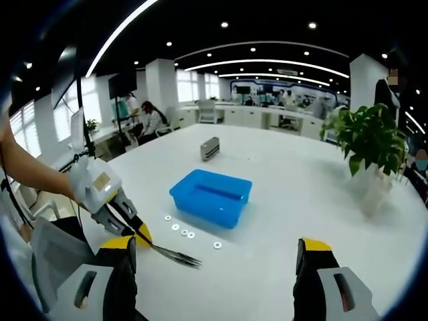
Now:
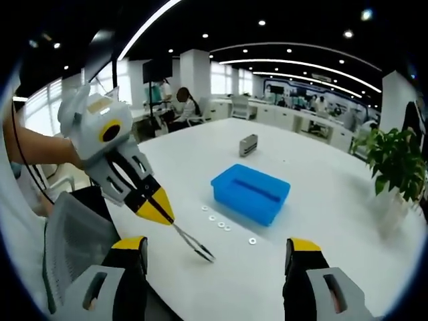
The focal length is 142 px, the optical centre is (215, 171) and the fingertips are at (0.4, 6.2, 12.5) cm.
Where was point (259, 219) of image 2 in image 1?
[223, 222]
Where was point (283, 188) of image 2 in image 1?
[244, 186]
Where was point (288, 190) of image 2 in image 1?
[250, 188]
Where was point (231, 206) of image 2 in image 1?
[193, 212]
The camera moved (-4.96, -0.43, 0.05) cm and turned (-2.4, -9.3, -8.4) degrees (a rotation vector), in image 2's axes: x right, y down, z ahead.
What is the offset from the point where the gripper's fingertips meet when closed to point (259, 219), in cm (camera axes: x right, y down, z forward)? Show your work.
Same point in image 1: (223, 222)
Lens distortion: too large to triangulate
Estimated depth: about 28.0 cm
Right of the camera: about 9.4 cm
Down from the camera: about 10.3 cm
From the fingertips = (right, down, depth) - fingertips = (9.4, 10.3, 28.0) - (0.4, 6.2, 12.5) = (9.0, 4.1, 15.5) cm
Is that point where the fingertips would close? no
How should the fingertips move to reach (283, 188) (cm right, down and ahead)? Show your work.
Same point in image 1: (244, 186)
Lens distortion: too large to triangulate
Estimated depth: about 33.0 cm
Right of the camera: about 17.2 cm
Down from the camera: about 4.3 cm
From the fingertips = (right, down, depth) - fingertips = (17.2, 4.3, 33.0) - (0.4, 6.2, 12.5) = (16.8, -1.9, 20.5) cm
Is that point where the fingertips would close? no
